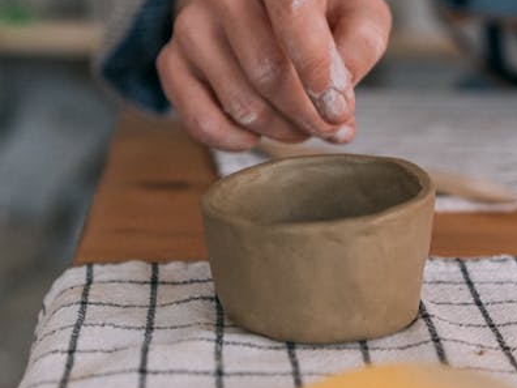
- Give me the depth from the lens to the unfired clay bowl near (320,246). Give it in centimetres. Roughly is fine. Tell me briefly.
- Roughly 60 cm.
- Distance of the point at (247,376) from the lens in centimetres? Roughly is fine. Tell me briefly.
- Estimated at 59 cm.
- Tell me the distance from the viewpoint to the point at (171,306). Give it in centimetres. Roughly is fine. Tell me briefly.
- Looks like 65 cm.
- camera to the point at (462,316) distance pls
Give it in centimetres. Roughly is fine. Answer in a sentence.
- I'd estimate 64 cm.
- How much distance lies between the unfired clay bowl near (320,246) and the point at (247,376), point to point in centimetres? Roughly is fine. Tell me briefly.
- Close to 5 cm.
